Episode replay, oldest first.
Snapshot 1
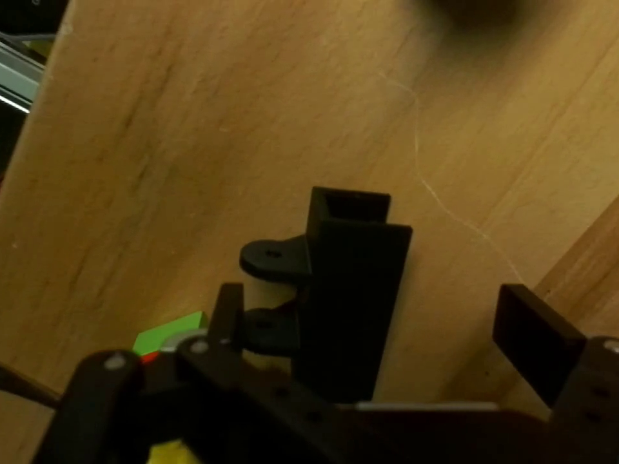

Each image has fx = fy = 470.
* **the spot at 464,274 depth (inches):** 8
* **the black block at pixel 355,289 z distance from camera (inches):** 6
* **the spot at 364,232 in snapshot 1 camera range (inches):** 6
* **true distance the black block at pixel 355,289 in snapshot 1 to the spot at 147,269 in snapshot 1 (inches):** 4
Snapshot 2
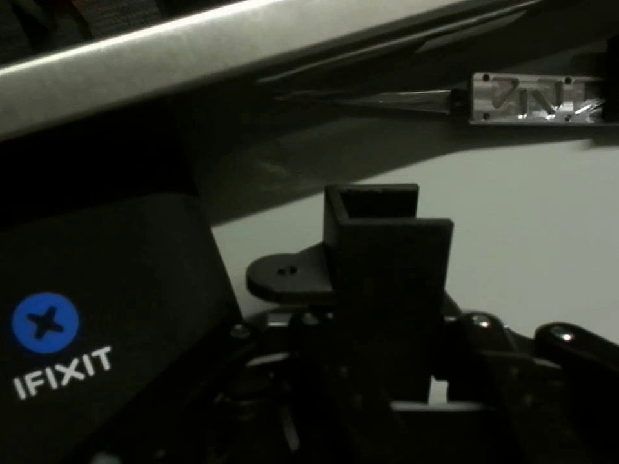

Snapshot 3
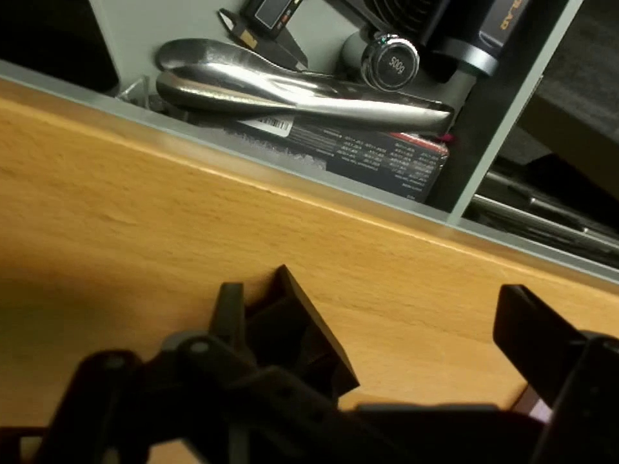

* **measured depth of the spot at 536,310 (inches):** 6
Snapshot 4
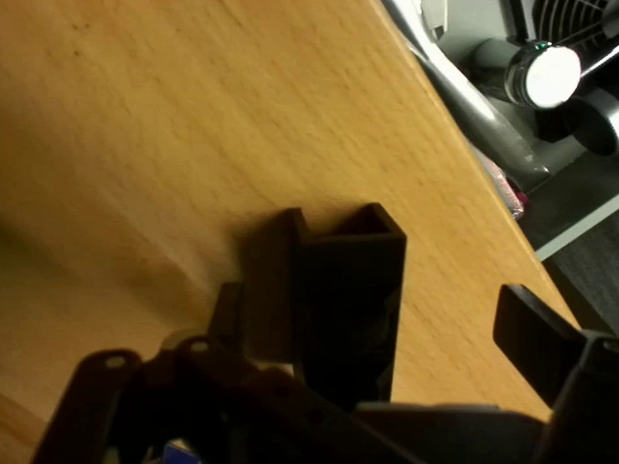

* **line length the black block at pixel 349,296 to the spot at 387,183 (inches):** 2
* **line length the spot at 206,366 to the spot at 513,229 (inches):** 6
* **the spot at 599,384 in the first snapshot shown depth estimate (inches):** 4
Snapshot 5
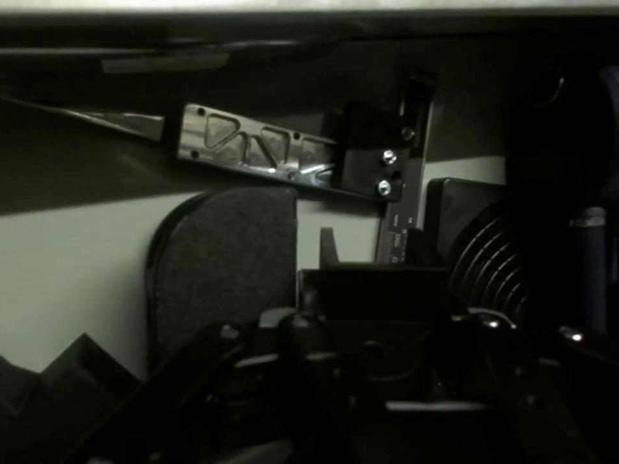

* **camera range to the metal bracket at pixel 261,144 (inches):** 7
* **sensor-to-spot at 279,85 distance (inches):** 7
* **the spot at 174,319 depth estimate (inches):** 6
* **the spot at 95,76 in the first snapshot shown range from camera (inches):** 6
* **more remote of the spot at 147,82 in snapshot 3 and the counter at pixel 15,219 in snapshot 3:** spot at 147,82 in snapshot 3
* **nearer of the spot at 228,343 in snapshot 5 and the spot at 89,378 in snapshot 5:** spot at 228,343 in snapshot 5
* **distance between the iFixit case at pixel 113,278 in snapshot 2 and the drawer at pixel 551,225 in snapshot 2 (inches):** 7
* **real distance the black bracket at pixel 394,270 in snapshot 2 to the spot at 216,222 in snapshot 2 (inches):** 4
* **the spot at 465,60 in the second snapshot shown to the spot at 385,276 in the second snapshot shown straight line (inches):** 5
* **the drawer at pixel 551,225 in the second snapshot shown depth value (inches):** 9
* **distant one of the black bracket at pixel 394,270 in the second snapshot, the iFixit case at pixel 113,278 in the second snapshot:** iFixit case
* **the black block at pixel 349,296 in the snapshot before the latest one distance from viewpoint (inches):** 6
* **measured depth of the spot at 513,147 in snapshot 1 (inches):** 7
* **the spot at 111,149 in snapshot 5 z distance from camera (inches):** 7
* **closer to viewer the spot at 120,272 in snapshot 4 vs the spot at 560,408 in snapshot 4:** spot at 560,408 in snapshot 4
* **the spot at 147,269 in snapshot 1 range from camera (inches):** 8
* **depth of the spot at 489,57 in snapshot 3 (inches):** 13
